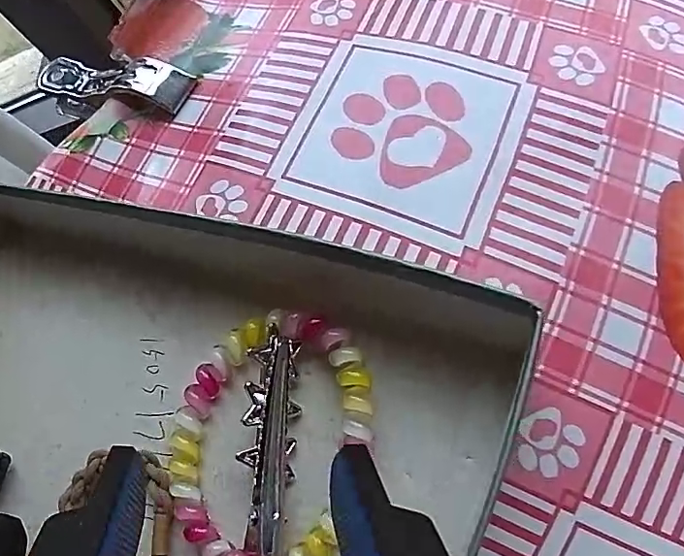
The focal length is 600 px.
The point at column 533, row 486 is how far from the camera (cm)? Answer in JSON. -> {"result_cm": 14.9}
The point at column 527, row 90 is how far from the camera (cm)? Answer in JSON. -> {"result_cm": 19.2}
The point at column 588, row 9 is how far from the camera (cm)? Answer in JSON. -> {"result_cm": 19.8}
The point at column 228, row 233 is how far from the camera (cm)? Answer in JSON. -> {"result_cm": 16.1}
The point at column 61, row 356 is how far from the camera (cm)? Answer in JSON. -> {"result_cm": 19.1}
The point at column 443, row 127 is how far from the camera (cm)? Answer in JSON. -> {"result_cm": 19.4}
